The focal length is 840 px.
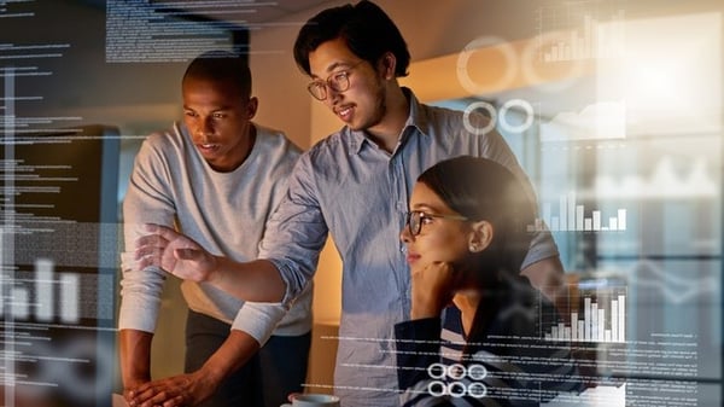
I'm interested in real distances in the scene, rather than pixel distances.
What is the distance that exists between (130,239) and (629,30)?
99 centimetres

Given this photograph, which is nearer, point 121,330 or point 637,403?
point 637,403

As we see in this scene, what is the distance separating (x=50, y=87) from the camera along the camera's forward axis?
170 cm

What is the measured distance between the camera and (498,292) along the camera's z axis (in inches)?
55.7

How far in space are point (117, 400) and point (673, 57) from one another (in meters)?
1.20

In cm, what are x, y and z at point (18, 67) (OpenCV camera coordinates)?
(-71, -28, 173)

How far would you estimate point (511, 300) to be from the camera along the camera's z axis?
1.41m

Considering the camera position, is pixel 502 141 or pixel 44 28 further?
pixel 44 28

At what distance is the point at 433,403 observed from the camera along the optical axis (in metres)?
1.46

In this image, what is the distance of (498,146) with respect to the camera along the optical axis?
4.68 ft

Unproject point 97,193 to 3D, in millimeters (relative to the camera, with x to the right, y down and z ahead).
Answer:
(-522, -19, 1652)

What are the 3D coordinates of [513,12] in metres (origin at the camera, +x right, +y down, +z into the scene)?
(0.26, -0.33, 1.43)

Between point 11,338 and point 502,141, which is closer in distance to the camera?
point 502,141

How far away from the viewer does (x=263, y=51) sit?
5.07 ft

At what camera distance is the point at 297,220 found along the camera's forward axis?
4.96ft

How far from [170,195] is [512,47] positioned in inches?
27.0

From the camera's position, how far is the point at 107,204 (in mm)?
1647

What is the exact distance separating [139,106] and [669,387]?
3.53ft

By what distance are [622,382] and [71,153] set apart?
1.12 metres

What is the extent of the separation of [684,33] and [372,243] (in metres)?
0.62

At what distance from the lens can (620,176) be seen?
137cm
